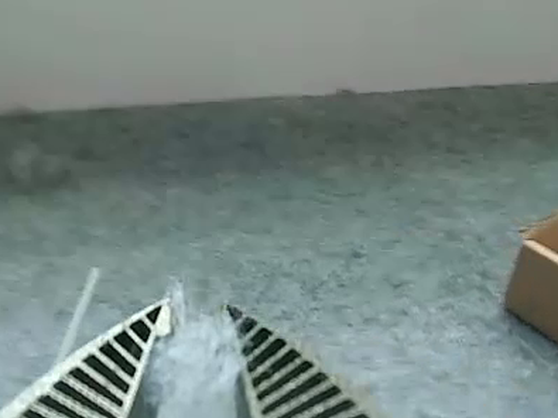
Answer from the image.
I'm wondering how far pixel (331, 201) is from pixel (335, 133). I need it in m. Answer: Somewhere around 0.082 meters.
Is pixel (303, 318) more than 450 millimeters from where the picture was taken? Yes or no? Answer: no
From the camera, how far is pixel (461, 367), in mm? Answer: Its depth is about 286 millimeters.
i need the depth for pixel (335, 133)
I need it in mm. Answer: I'd say 448 millimeters.
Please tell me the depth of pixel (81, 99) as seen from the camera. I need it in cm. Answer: It's 44.8 centimeters away.
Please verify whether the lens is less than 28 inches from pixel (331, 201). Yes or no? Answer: yes
